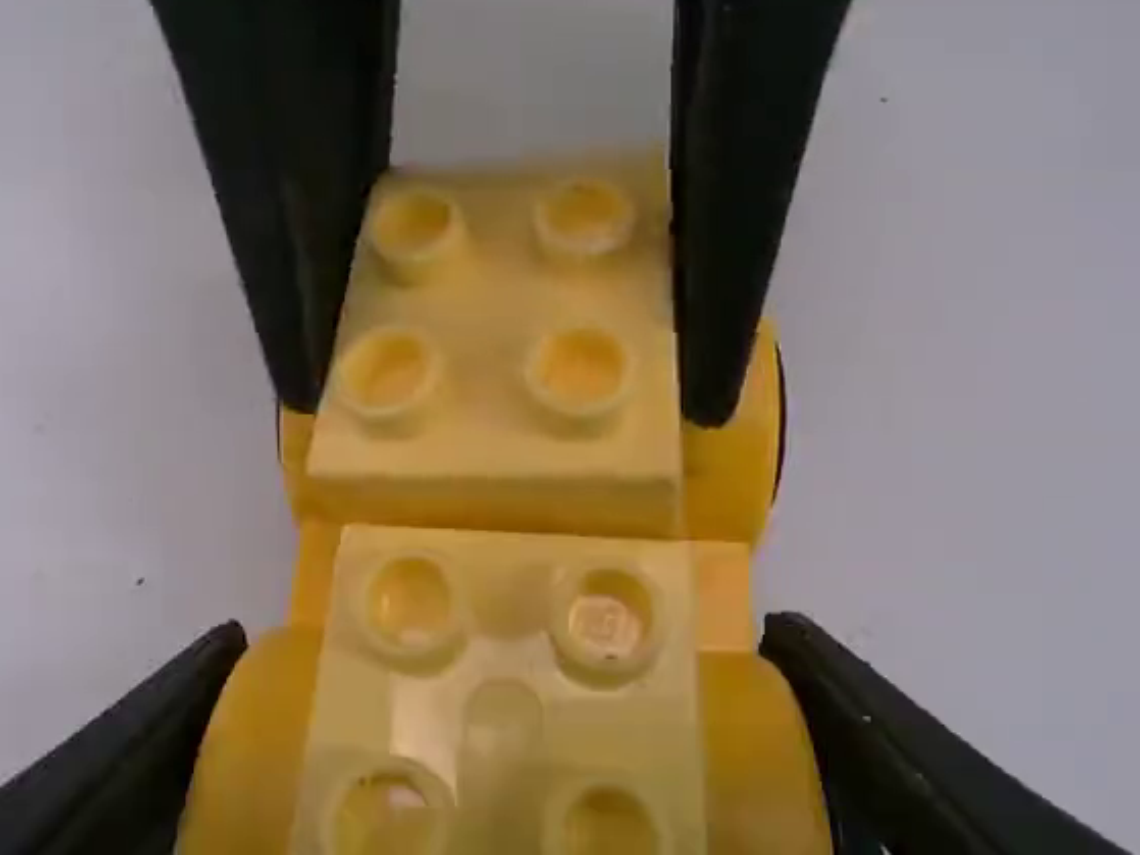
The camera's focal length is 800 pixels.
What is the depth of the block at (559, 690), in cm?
6.5
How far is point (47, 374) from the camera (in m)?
0.13
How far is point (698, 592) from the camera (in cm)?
8.5
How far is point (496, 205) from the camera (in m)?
0.08
